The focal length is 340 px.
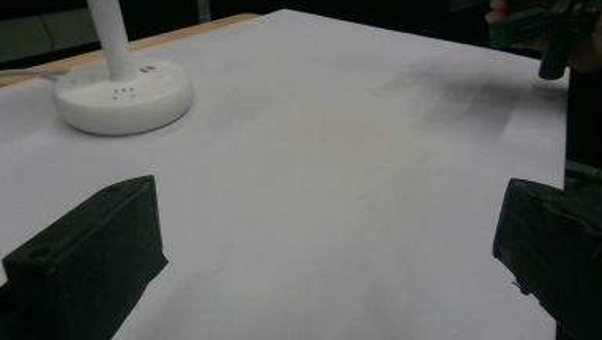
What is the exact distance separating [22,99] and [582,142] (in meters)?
1.488

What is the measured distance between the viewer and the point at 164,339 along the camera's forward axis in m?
0.154

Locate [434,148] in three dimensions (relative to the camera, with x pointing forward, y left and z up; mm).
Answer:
(299, -115, 18)

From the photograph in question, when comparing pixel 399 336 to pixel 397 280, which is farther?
pixel 397 280

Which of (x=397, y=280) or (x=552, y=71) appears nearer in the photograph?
(x=397, y=280)

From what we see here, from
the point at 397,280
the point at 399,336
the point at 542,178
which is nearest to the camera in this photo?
the point at 399,336

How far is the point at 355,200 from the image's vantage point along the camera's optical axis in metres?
0.239

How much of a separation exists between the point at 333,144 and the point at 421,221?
10.4 cm

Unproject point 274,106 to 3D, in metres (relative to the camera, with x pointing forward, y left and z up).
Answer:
(0.348, 0.026, 0.064)

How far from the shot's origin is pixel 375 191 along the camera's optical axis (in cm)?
24.8

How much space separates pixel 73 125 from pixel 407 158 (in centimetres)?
28.1

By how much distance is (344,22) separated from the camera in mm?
627

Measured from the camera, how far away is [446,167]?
27.7 centimetres

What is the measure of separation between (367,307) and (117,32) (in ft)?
0.938

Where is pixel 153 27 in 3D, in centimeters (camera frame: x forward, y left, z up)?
(198.3, 85.8, 83.0)

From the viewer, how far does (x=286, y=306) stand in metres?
0.171

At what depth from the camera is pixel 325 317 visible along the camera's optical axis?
16.8 centimetres

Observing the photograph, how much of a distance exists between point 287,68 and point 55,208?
0.992 ft

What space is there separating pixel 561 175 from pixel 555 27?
0.123 m

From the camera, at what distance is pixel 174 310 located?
165mm

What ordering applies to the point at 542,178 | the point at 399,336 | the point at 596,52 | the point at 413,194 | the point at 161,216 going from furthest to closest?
the point at 596,52
the point at 542,178
the point at 413,194
the point at 161,216
the point at 399,336

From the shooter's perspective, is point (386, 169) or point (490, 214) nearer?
point (490, 214)

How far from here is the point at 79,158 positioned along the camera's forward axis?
10.24 inches
